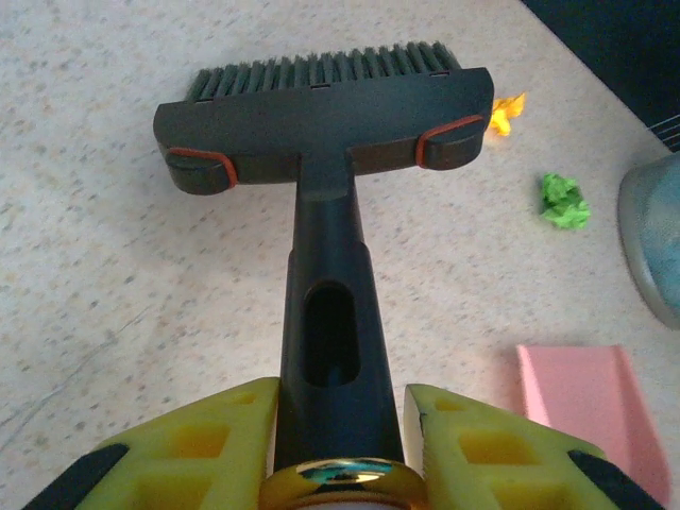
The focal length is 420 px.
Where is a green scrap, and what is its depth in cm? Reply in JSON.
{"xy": [563, 200], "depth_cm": 37.6}
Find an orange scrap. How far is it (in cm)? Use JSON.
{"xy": [508, 112], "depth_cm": 37.5}
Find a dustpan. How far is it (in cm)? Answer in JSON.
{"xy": [584, 398], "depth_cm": 35.2}
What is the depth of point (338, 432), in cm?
7.5
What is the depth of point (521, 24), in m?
0.460
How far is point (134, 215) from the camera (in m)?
0.209
